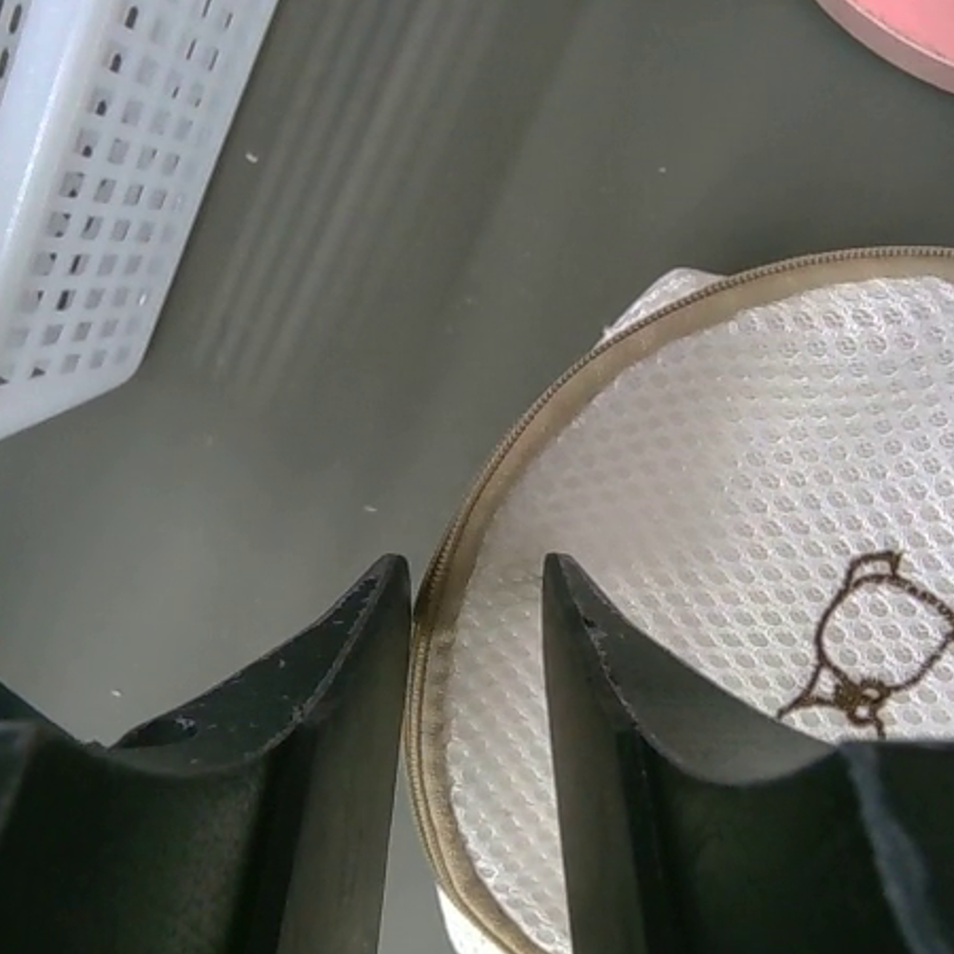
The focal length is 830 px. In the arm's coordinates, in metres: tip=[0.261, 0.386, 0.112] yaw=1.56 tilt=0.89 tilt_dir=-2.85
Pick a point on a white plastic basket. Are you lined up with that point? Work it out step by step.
White plastic basket: pixel (18, 166)
Where the gripper would land if it went straight down: (475, 571)
Offset right in the image ≈ -0.094 m
Offset up in the image ≈ 0.077 m
Image right, in the arm's axes = (cos(yaw), sin(yaw)) = (cos(1.56), sin(1.56)) = (0.011, 1.000)
Image up, in the arm's axes = (-sin(yaw), cos(yaw)) = (-1.000, 0.011)
Move = offset right × image right + offset up × image up = -0.094 × (0.011, 1.000) + 0.077 × (-1.000, 0.011) = (-0.078, -0.093) m
New position = tip + move = (0.261, 0.386) + (-0.078, -0.093) = (0.183, 0.293) m
Length of the move = √((-0.078)² + (-0.093)²) = 0.121 m
Lined up (within 0.02 m)? 0.121 ≥ 0.02, so no
